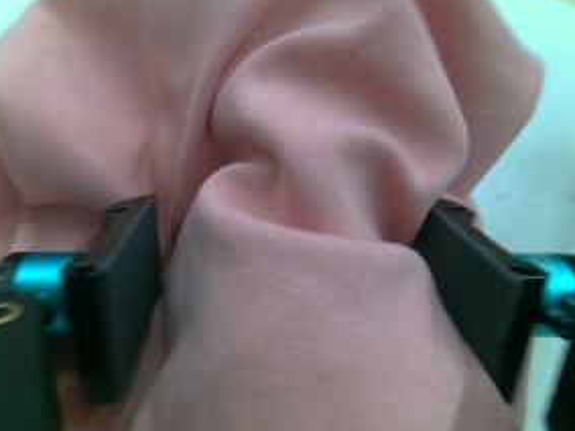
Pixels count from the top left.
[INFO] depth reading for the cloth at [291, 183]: 84 millimeters.
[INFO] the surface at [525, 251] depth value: 167 millimeters.
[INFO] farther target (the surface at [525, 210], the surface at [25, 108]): The surface at [525, 210].
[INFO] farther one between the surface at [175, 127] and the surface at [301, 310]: The surface at [175, 127].
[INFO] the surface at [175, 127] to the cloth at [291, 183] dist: 33 millimeters.
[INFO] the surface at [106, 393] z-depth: 70 millimeters.
